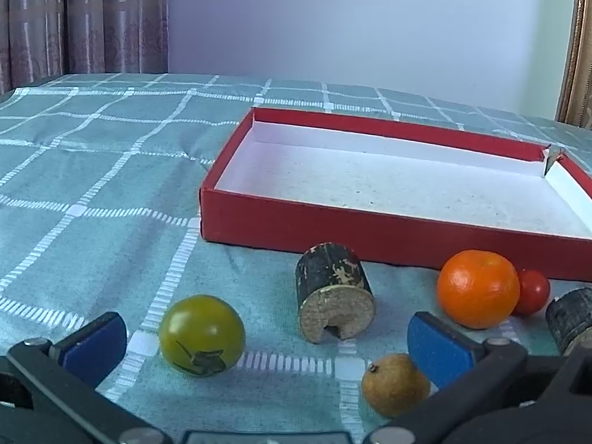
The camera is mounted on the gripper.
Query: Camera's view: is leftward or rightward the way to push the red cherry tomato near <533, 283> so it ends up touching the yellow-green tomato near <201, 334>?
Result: Leftward
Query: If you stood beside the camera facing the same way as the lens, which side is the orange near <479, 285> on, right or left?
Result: Right
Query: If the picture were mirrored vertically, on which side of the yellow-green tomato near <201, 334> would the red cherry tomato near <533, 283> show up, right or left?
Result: Right
